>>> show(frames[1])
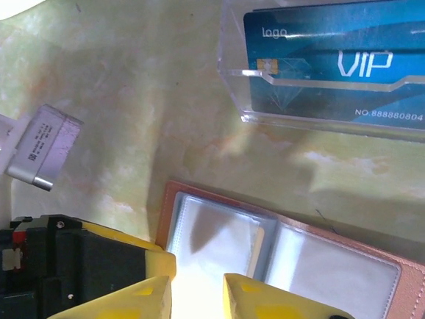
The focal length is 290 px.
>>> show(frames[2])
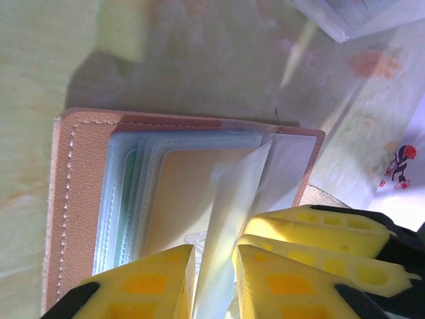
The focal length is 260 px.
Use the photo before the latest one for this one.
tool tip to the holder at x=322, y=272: 9 centimetres
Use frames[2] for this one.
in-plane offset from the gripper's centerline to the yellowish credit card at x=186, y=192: left by 1 centimetre, up by 2 centimetres
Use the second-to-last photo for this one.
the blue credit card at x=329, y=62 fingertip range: 11 centimetres
